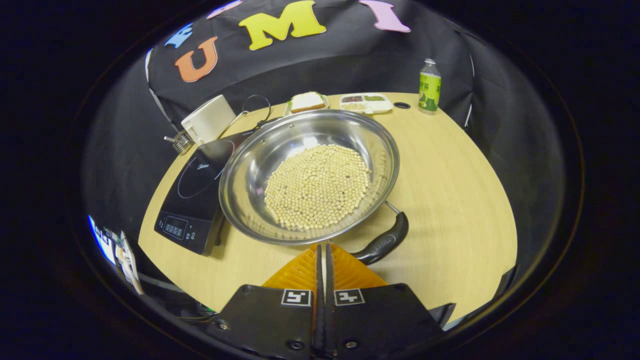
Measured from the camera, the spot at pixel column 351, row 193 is 9.1 inches away.
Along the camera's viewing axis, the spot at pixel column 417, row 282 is 5.6 inches out.
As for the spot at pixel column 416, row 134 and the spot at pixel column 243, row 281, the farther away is the spot at pixel column 416, row 134.
